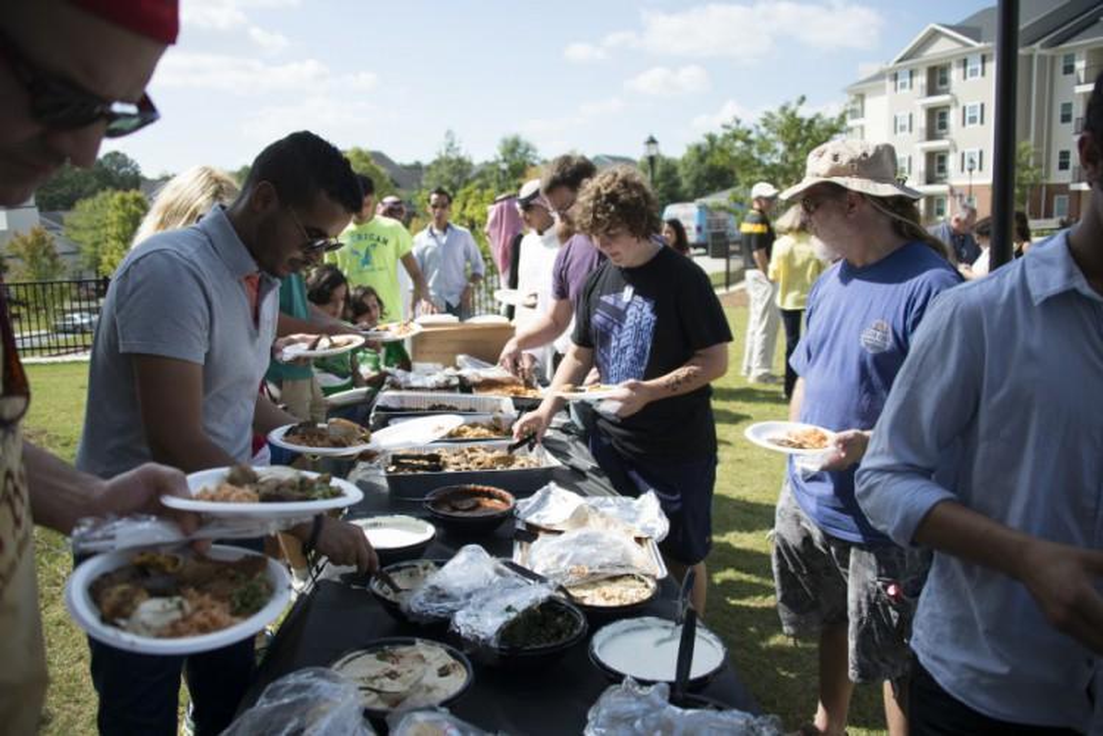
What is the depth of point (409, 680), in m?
1.411
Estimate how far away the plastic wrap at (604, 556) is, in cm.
194.7
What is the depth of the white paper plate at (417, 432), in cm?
246.3
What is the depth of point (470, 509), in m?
2.277
